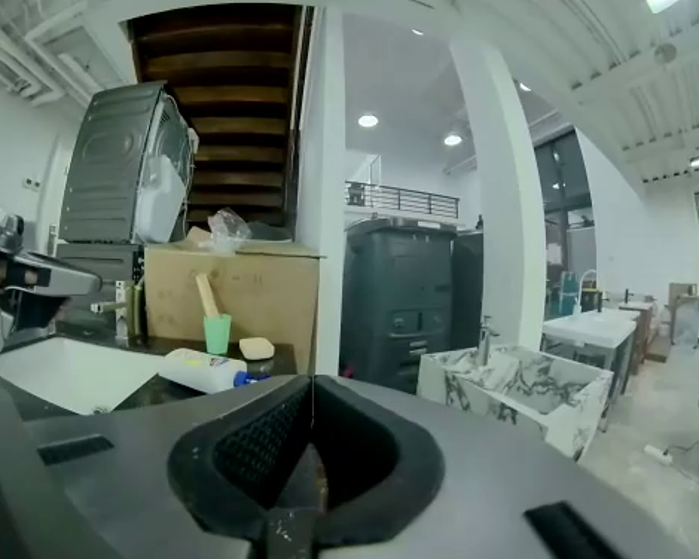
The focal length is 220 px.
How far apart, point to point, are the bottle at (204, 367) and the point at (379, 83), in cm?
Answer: 306.7 centimeters
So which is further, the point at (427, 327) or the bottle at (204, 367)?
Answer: the point at (427, 327)
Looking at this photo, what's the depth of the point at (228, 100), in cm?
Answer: 131.8 centimeters
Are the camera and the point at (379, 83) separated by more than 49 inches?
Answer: yes
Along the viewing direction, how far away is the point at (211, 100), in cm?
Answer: 127.7 centimeters
